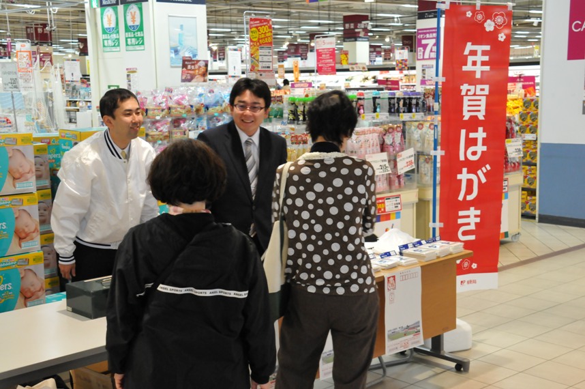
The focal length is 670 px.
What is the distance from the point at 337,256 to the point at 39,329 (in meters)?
1.33

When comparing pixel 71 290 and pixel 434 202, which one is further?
pixel 434 202

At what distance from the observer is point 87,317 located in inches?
120

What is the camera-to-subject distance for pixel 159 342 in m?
2.01

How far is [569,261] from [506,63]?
3755 mm

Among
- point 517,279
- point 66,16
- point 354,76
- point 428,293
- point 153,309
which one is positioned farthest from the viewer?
point 66,16

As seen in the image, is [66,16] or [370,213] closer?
[370,213]

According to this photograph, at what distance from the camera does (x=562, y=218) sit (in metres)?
9.53

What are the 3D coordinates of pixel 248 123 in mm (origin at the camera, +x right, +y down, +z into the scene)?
(-222, -356, 3367)

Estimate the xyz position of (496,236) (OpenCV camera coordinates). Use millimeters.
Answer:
(1482, 305, 4855)

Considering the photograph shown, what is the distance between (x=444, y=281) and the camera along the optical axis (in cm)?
426

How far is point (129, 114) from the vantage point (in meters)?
3.69

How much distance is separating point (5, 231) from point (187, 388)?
240 cm

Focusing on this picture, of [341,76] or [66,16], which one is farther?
[66,16]

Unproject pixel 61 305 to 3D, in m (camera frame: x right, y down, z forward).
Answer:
(-1.13, 0.54, 3.24)

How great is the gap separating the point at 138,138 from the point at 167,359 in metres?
2.13

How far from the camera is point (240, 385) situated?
213 cm

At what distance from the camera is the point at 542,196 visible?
9.69 meters

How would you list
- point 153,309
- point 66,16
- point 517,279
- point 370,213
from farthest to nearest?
point 66,16 > point 517,279 > point 370,213 > point 153,309

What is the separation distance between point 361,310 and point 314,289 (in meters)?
0.22

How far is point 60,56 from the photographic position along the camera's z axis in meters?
29.8

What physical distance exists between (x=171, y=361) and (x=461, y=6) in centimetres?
333

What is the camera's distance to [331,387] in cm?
421
